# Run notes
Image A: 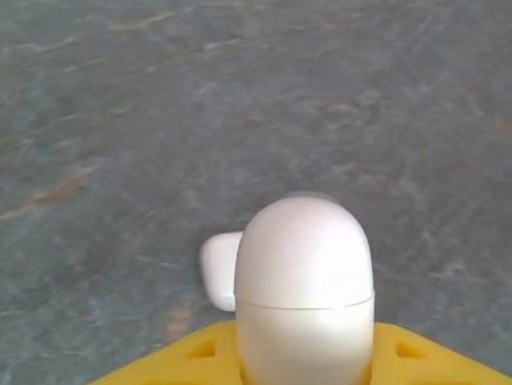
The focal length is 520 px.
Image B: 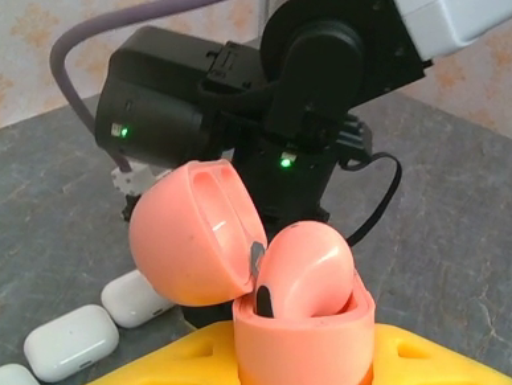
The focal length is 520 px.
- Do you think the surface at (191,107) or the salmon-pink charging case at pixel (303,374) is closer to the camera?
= salmon-pink charging case at pixel (303,374)
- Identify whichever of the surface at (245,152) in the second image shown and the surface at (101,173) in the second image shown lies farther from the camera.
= surface at (101,173) in the second image shown
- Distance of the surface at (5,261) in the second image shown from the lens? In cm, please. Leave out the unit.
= 46.5
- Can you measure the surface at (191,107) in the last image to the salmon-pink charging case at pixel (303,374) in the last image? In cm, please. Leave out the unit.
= 20.8
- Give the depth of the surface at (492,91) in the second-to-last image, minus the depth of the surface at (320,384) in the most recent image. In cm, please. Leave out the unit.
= 43.4
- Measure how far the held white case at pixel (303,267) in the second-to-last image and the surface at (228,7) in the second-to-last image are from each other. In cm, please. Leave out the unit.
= 38.7
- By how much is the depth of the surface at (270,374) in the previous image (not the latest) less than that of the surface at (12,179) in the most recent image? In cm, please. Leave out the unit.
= 48.3
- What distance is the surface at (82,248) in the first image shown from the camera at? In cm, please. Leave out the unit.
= 29.1
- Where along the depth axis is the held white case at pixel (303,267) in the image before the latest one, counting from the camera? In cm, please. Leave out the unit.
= 7.3
